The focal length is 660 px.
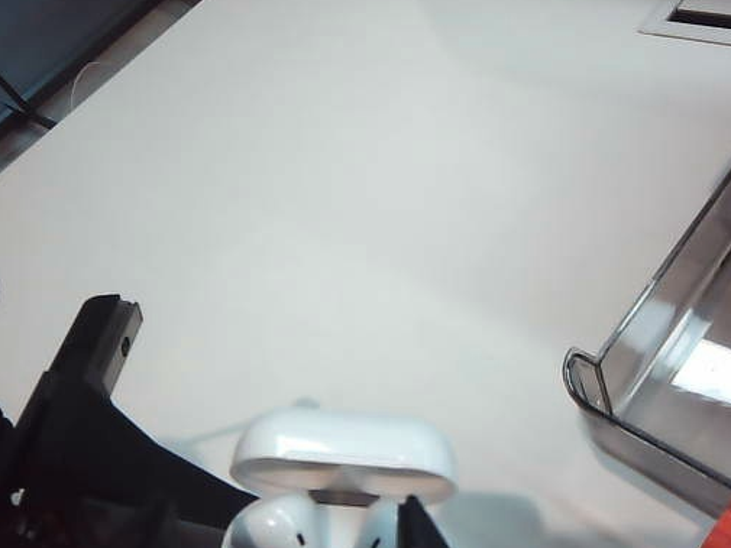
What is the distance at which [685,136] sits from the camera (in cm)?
38.7

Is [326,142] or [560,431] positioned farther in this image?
[326,142]

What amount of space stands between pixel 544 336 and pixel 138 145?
43.2 centimetres

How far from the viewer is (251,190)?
19.86 inches

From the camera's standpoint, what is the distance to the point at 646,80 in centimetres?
42.7

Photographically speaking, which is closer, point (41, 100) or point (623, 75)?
point (623, 75)

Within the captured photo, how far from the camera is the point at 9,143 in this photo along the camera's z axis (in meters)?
2.511

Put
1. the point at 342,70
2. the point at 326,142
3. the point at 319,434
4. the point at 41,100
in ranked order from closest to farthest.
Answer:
the point at 319,434 → the point at 326,142 → the point at 342,70 → the point at 41,100

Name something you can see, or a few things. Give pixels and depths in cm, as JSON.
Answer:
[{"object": "earphone case", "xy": [339, 521], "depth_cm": 12.8}]

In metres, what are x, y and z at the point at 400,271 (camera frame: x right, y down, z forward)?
(0.021, -0.002, 0.401)

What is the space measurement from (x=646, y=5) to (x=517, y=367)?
0.988 feet

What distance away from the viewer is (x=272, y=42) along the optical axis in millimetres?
636

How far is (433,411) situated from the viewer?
336 mm

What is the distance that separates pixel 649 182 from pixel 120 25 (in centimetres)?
281.1

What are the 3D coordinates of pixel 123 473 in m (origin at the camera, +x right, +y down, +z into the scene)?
(-0.054, 0.045, 0.148)

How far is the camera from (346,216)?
44.8cm

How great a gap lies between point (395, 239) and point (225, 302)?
0.122 metres

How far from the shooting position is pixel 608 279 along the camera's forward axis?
34.7 cm
